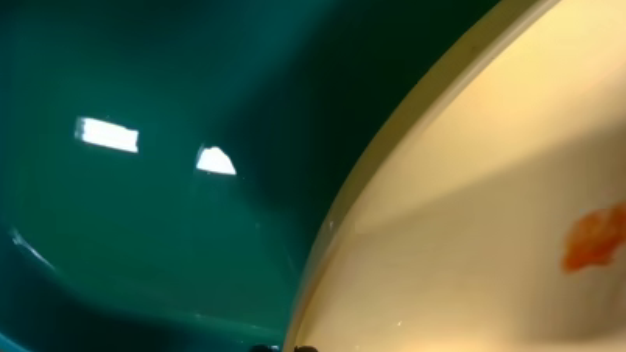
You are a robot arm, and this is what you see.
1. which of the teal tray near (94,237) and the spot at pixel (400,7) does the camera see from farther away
The teal tray near (94,237).
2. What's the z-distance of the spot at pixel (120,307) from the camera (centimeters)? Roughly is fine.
12 centimeters.
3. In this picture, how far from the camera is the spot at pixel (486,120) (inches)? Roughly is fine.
4 inches.
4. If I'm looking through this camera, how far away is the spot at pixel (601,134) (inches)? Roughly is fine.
4 inches.
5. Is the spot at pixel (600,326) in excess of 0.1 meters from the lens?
Yes.
